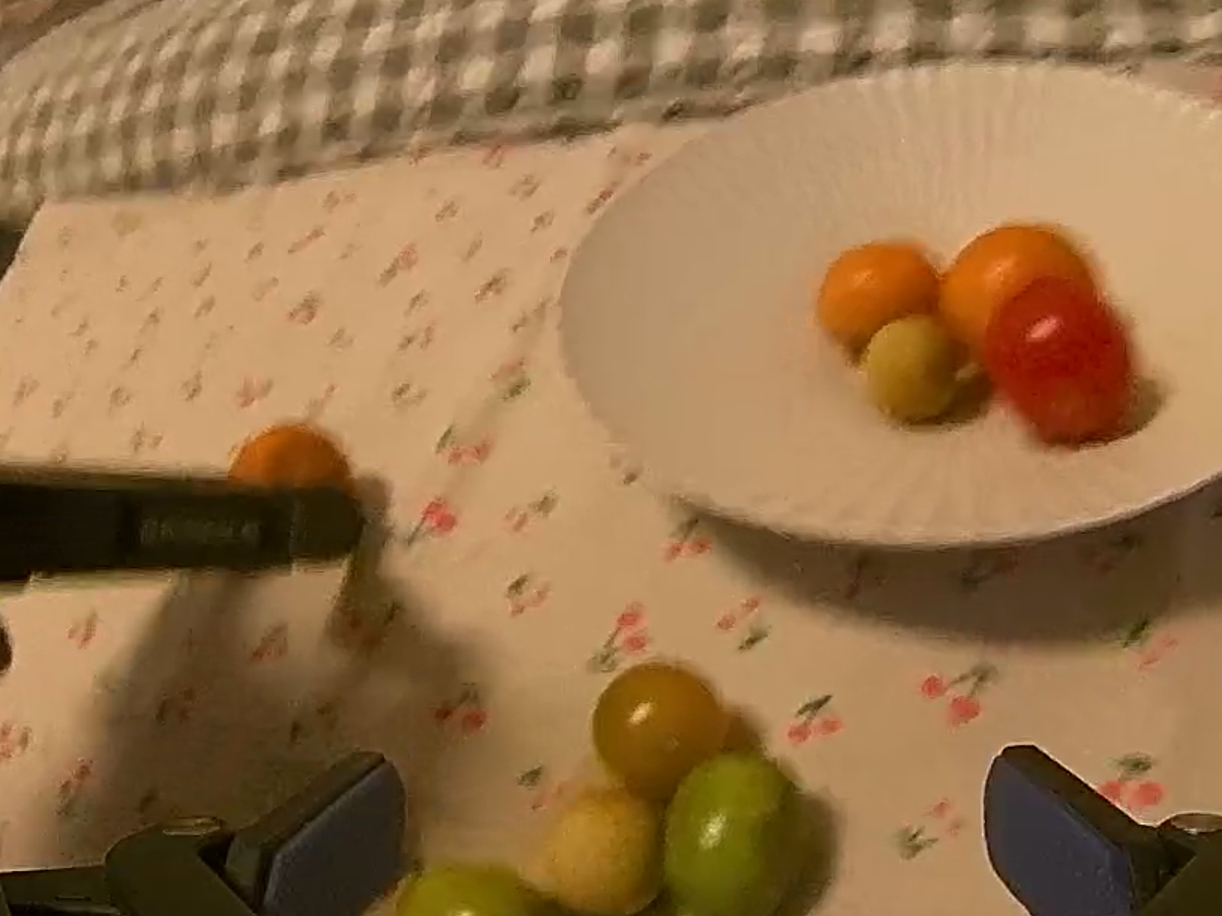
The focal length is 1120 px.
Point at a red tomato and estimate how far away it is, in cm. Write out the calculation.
Location: (1057, 359)
Edge pixels: (1008, 300), (1124, 425)
Apparent size = sqrt((1124 - 1008)^2 + (425 - 300)^2) = 171 px
Real size ≈ 3.9 cm
Depth = focal length * real size / apparent size = 1120 * 3.9 / 171 = 25.5 cm
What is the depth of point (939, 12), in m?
0.409
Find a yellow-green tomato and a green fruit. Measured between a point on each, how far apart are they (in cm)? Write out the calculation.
Yellow-green tomato: pixel (907, 365), depth ≈ 27.5 cm
Green fruit: pixel (733, 832), depth ≈ 19.9 cm
Offset in the image plane ≈ 10.5 cm
Depth offset = 27.5 - 19.9 = 7.6 cm
Distance = sqrt(offset in the image plane^2 + depth offset^2) = sqrt(10.5^2 + 7.6^2) = 13.0 cm
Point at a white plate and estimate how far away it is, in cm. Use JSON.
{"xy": [691, 345], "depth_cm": 31.1}
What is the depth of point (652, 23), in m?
0.452
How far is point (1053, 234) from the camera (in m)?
0.274
